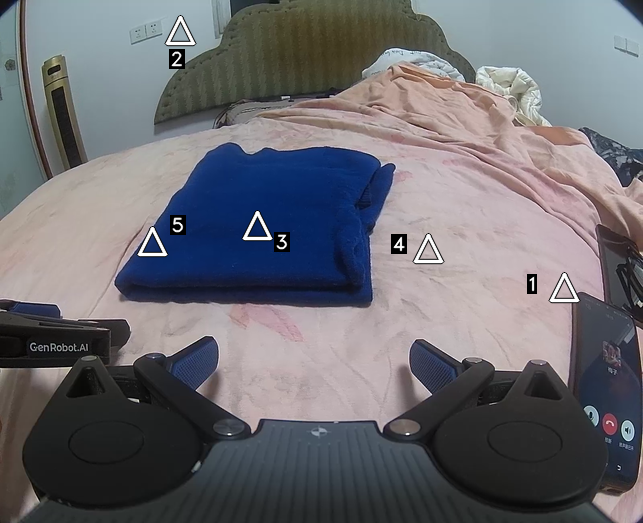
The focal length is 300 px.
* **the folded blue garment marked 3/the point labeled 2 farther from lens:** point labeled 2
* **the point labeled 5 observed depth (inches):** 9.2
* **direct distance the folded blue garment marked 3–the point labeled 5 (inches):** 3.8
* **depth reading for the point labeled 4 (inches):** 9.4
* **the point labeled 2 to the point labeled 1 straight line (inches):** 66.8
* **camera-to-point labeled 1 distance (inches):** 7.6
